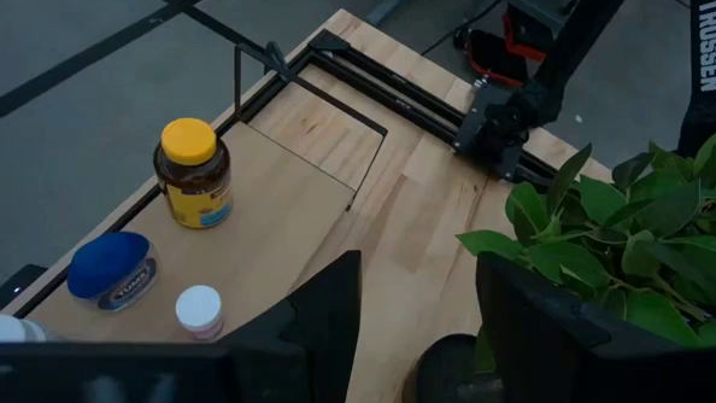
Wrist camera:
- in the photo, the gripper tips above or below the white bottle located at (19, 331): Above.
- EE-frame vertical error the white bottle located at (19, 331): Down: 13.5 cm.
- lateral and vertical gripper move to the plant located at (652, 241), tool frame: Right: 11.4 cm / down: 2.3 cm.
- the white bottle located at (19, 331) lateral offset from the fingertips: Left: 29.0 cm.
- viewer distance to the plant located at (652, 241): 18.2 cm.
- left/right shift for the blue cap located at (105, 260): Left: 25.7 cm.
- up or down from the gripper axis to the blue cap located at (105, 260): Down.
